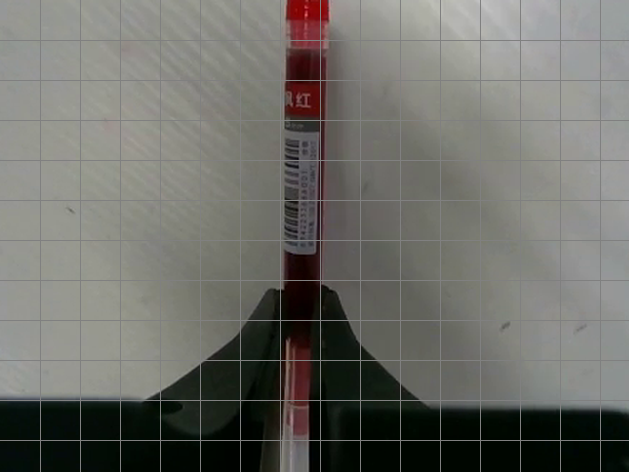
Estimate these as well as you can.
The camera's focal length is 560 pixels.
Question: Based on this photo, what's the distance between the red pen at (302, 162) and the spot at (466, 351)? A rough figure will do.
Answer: ~92 mm

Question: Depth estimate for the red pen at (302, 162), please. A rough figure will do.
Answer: ~129 mm

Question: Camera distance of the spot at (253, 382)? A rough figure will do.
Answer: ~86 mm

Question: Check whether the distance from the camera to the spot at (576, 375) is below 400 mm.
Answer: Yes

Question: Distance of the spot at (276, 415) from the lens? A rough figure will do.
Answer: ~104 mm

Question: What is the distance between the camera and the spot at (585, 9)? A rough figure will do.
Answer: ~143 mm

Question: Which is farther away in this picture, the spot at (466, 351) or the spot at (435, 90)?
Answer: The spot at (466, 351)

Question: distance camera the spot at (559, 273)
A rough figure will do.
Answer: ~169 mm

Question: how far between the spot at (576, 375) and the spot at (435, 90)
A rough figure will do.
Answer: ~104 mm

